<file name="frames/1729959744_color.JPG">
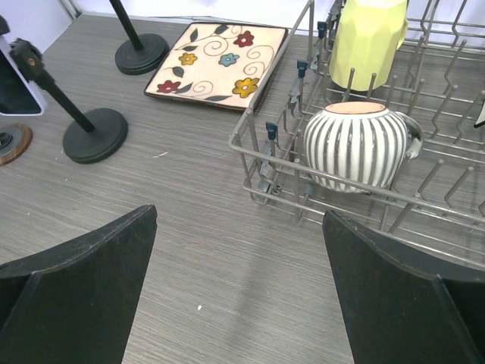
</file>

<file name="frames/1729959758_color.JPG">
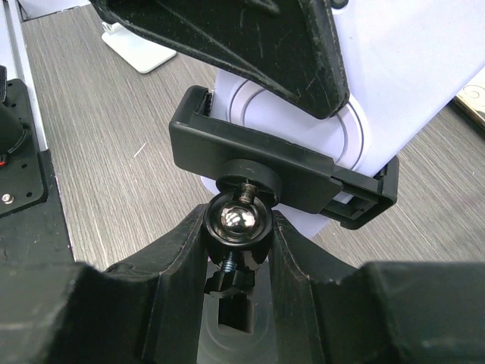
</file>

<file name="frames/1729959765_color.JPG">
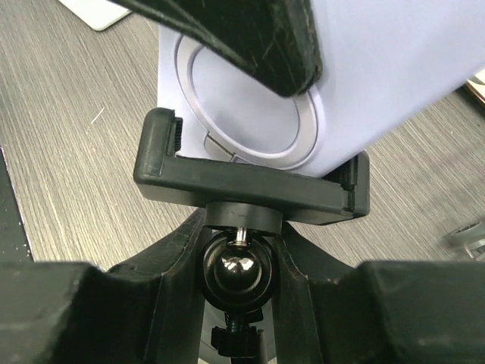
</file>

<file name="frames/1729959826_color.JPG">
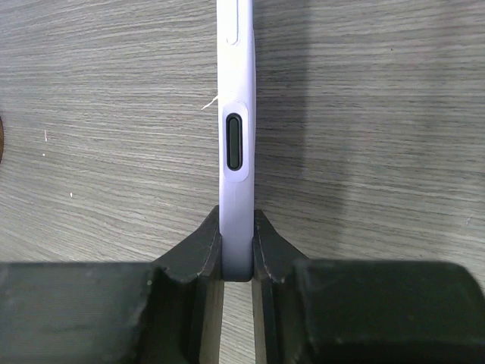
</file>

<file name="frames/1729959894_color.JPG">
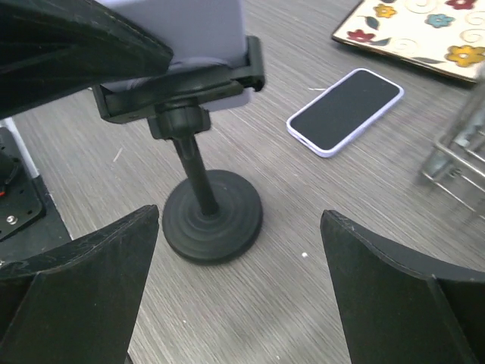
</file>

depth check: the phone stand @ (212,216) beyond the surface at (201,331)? Yes
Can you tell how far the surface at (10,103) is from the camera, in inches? 4.0 inches
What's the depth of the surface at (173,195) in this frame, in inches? 13.5 inches
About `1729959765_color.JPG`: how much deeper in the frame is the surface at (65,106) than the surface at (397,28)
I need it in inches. 10.5 inches
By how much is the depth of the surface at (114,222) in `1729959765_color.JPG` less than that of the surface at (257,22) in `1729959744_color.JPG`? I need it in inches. 13.6 inches
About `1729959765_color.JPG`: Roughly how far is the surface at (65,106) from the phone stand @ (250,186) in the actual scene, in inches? 12.6 inches
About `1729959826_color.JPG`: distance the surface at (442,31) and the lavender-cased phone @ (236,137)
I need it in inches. 4.5 inches
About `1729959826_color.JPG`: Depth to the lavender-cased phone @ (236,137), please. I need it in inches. 3.8 inches
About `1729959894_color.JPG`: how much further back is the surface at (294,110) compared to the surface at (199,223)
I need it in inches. 3.3 inches
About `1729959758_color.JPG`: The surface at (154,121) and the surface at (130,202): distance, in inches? 4.4 inches
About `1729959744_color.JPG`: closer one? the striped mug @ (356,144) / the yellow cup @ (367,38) The striped mug
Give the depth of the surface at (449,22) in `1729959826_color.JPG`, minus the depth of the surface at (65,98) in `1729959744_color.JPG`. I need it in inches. -11.6 inches
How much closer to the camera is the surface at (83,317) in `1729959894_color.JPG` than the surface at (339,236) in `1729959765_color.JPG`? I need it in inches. 7.7 inches
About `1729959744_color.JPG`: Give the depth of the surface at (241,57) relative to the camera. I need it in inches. 21.3 inches
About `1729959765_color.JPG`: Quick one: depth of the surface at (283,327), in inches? 3.7 inches
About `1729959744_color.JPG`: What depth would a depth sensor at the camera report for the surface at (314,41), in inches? 21.6 inches
